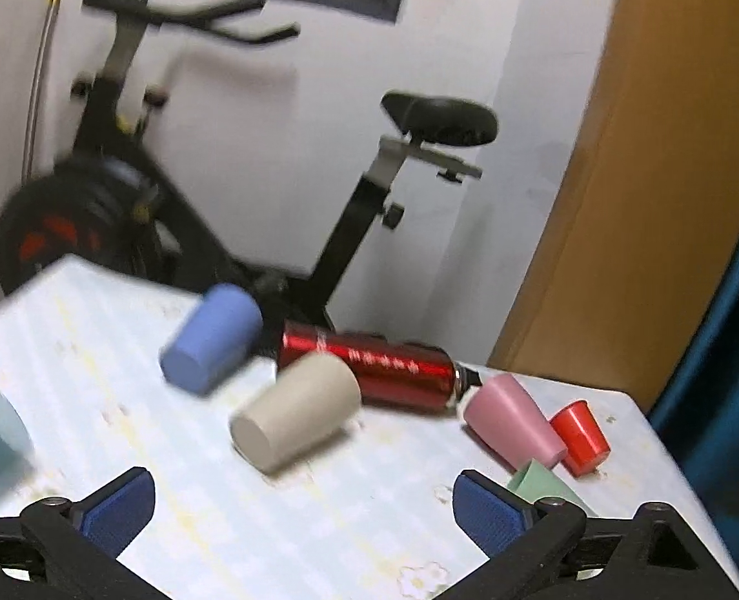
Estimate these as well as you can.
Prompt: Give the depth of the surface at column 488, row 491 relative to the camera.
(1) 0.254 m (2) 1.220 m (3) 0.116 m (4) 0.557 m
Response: (3)

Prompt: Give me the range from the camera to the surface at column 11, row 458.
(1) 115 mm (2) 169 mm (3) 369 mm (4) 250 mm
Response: (4)

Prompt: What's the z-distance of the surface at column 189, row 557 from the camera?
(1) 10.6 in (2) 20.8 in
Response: (1)

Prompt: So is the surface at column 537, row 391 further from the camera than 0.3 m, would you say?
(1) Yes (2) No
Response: (1)

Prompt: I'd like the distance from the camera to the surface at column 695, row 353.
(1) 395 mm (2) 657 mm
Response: (2)

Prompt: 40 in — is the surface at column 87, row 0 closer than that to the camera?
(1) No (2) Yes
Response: (2)

